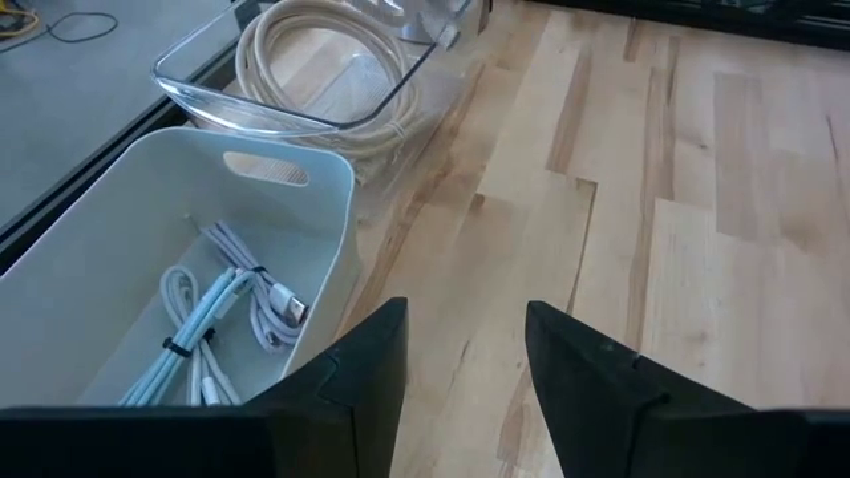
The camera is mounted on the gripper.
Operator: Tell me the horizontal and vertical moves to align the end effector with the white bin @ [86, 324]. Report lengths in centimetres.
Robot: 20.1 left, then 6.9 down
Operator: how far in front of the tool tip is the white bin, along the approach
Report lengths in centimetres. Just the number.
Robot: 11.0
